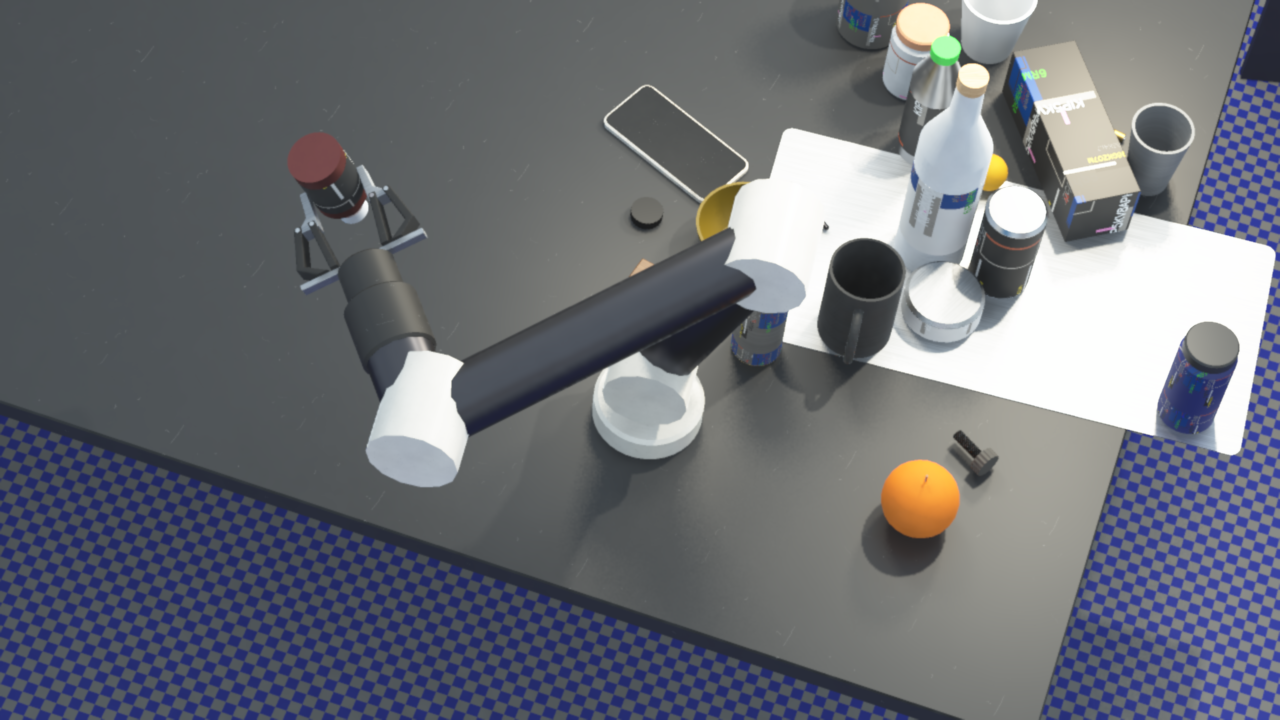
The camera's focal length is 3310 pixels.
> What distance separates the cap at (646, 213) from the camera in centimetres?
351
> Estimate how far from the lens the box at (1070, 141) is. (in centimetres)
353
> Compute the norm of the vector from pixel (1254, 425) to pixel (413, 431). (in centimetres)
158
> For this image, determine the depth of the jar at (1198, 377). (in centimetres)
333
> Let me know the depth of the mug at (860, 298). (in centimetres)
336
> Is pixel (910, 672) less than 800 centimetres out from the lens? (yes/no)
yes
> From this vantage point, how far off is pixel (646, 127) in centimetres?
358
